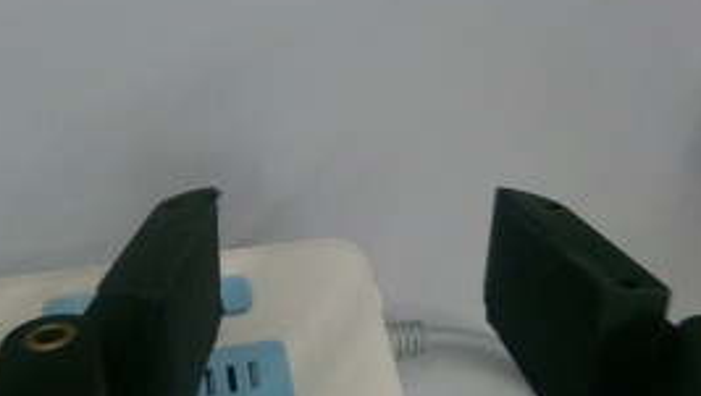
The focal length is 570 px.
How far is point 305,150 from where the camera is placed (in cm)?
24.4

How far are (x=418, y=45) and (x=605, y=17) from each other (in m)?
0.119

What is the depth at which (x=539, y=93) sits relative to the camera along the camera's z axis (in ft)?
0.955

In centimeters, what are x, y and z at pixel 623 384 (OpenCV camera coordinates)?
(3.5, 2.4, 7.6)

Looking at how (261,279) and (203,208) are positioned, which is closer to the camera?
(203,208)

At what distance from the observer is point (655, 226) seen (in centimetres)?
26.7

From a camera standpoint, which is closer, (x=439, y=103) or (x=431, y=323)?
(x=431, y=323)

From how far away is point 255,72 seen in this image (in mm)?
258

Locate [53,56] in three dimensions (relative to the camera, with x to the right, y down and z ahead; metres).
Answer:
(-0.129, -0.062, 0.237)

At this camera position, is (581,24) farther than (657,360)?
Yes

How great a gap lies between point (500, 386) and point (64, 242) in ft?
0.556

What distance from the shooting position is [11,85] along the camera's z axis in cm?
22.7

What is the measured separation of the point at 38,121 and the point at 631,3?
32.2 cm

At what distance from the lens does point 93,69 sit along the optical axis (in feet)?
0.783

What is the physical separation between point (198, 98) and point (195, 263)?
0.174 metres

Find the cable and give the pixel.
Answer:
(445, 339)

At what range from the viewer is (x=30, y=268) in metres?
0.195

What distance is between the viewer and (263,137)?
24.3 centimetres
